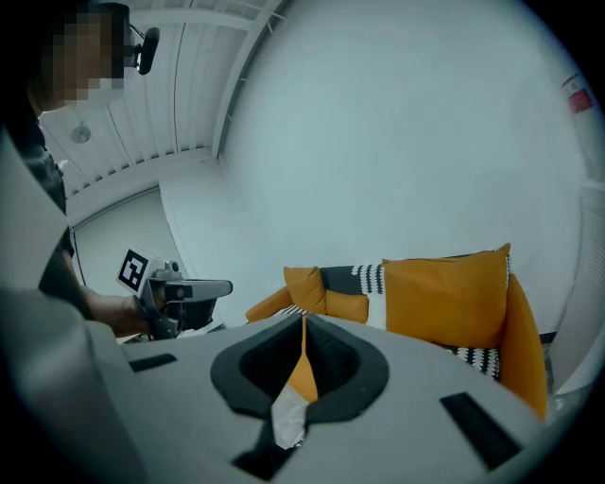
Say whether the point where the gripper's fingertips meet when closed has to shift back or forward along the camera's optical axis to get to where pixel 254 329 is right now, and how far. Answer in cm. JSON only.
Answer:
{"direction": "back", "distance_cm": 2.9}

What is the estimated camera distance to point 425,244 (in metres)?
0.553

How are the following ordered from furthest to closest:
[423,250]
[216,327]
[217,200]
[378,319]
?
[217,200] > [216,327] > [378,319] > [423,250]

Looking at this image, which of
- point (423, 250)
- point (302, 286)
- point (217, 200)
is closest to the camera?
point (423, 250)

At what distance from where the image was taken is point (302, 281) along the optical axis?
3.433ft

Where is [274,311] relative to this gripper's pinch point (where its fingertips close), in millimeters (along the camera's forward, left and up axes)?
(1153, 273, -609)

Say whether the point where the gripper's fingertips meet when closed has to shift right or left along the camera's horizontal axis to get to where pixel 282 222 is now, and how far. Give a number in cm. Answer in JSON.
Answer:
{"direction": "left", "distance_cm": 20.4}

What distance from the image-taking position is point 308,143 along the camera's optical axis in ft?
2.731

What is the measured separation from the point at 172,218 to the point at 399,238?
2.465 meters

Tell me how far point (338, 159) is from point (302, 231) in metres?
0.630

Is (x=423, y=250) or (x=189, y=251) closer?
(x=423, y=250)

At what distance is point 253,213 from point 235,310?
138.2 centimetres

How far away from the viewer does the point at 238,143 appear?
148.9cm

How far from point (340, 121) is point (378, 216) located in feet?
1.824

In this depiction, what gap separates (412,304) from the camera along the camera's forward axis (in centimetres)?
44.8

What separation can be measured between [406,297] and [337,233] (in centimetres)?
56.3

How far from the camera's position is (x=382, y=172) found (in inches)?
23.40

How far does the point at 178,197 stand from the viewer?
5.223 feet

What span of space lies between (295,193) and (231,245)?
1365mm

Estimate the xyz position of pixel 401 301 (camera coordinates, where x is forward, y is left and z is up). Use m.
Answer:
(0.490, -0.396, -0.242)

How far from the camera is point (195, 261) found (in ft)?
5.324

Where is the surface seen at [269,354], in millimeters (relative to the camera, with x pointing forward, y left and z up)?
(66, 19, -63)

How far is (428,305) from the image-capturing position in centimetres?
39.6

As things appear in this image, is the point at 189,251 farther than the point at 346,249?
Yes

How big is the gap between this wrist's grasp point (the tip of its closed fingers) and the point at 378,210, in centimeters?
72.8

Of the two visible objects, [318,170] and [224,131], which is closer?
[318,170]

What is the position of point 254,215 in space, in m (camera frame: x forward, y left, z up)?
(1.752, 0.632, 0.344)
